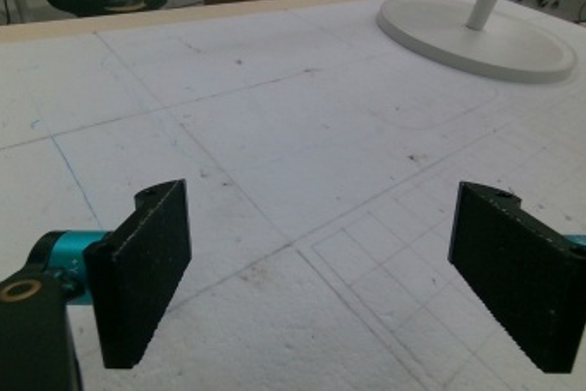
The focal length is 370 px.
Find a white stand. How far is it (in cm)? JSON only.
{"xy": [509, 52], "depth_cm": 36.6}
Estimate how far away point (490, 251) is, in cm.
8.6
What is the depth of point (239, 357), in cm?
12.6
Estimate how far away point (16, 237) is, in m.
0.149
